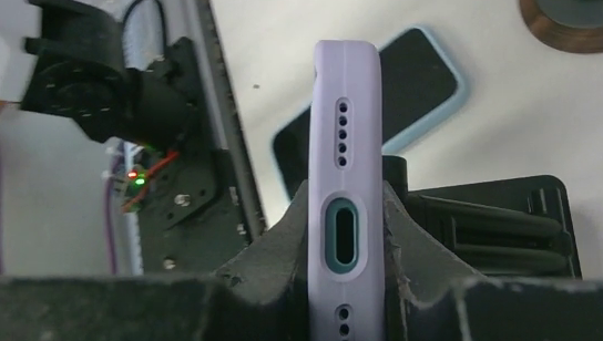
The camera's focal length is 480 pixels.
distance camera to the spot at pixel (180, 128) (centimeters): 43.8
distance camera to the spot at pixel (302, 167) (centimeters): 35.2
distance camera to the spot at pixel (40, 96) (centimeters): 35.5
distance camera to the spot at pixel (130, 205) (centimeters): 45.9
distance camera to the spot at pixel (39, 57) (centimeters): 33.3
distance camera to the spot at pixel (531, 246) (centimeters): 18.3
